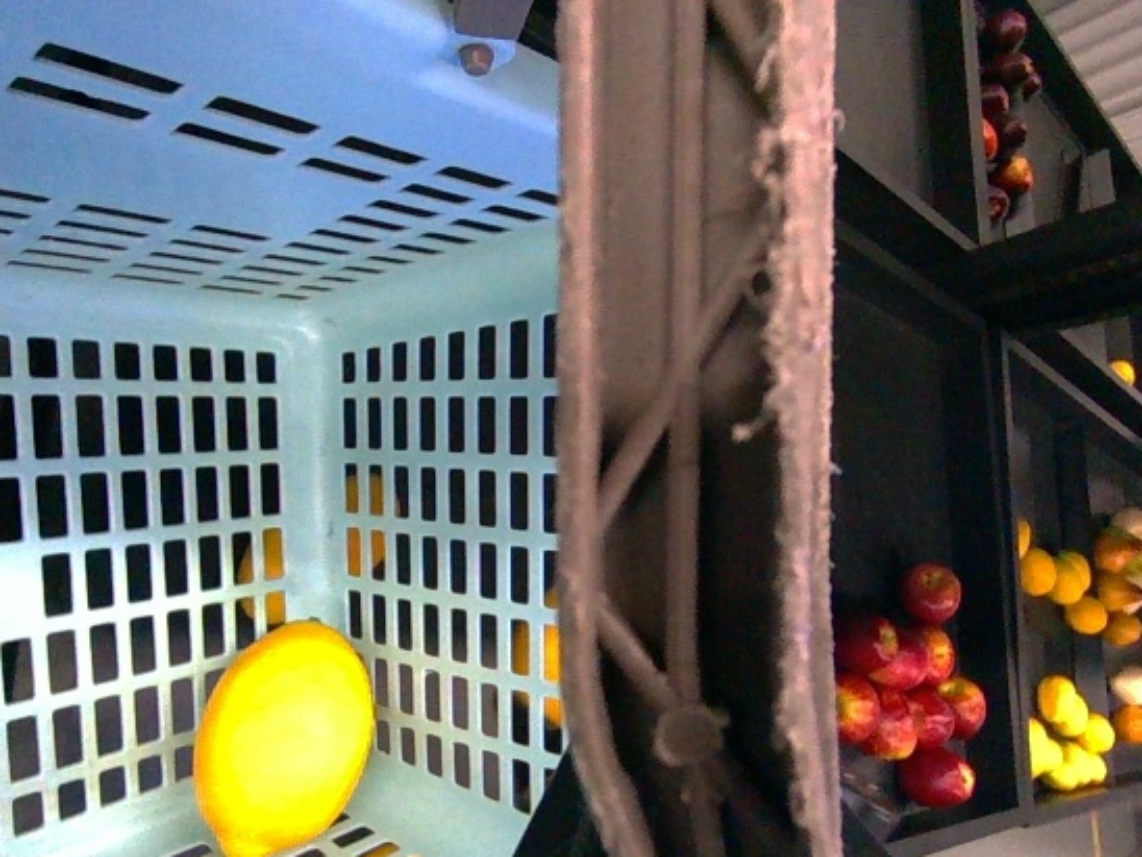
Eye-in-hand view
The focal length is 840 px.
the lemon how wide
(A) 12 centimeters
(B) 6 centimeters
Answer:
(B) 6 centimeters
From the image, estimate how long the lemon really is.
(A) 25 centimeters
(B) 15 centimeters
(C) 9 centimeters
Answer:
(C) 9 centimeters
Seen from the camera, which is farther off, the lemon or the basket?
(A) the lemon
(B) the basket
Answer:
(A) the lemon
